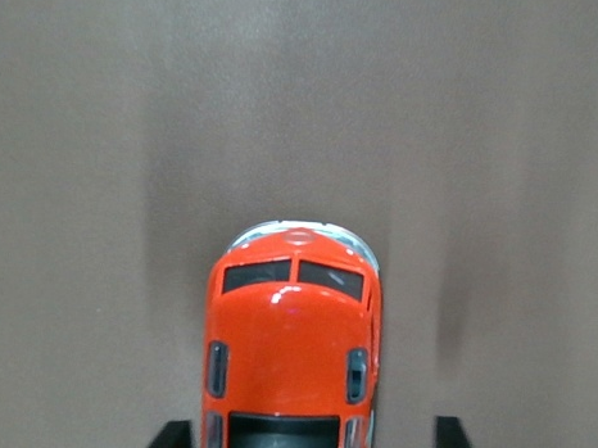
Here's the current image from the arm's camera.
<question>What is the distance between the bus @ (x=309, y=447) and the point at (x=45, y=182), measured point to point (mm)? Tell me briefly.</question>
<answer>Estimated: 116 mm.</answer>
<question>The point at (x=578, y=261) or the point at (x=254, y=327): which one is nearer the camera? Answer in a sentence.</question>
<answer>That's the point at (x=254, y=327).</answer>
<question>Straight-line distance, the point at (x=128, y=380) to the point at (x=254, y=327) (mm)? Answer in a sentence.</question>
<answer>My estimate is 74 mm.</answer>
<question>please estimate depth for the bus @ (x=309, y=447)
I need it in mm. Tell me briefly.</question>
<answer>About 120 mm from the camera.</answer>
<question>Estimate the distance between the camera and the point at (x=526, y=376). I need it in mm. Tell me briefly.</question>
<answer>About 163 mm from the camera.</answer>
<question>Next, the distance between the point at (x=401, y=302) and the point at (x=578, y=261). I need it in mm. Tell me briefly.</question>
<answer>Looks like 61 mm.</answer>
